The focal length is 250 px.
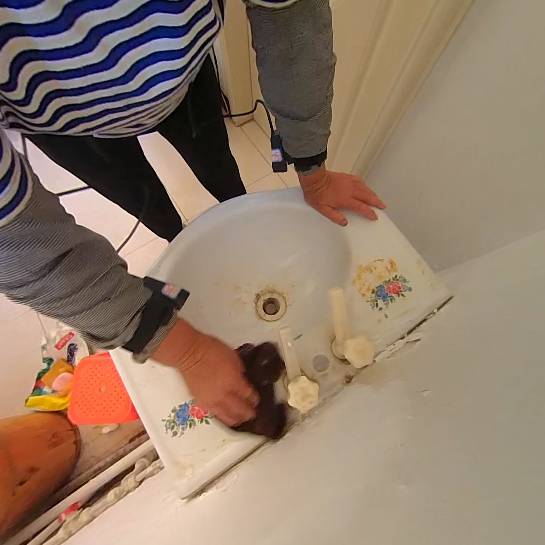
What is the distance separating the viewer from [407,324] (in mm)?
459

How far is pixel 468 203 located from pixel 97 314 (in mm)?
839

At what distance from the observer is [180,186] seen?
4.074ft

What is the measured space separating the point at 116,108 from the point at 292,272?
42.7cm

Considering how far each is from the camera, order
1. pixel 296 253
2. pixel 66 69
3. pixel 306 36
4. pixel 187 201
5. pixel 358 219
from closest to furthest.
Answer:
pixel 66 69, pixel 306 36, pixel 358 219, pixel 296 253, pixel 187 201

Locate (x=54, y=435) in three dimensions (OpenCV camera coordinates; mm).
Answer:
(-807, 604, 928)

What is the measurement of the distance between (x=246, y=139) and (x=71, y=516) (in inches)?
63.40

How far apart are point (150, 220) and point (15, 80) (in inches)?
26.76

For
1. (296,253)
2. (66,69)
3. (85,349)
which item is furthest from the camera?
(85,349)

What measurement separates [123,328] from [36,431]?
0.988 m

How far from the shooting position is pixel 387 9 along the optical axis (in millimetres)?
565

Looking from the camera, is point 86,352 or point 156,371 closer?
point 156,371

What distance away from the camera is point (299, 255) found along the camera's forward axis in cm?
58.6

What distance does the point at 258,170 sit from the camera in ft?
4.607

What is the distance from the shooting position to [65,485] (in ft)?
2.997

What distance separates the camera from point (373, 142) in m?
0.670

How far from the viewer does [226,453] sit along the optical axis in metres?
0.403

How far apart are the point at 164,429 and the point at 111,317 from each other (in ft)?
0.772

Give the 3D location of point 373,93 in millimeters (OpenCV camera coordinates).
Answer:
(275, -487, 682)

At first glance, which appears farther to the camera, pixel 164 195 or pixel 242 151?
pixel 242 151

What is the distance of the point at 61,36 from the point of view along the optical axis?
188mm

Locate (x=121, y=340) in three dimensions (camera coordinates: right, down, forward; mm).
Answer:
(-183, 82, 303)

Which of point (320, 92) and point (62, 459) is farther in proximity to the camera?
point (62, 459)
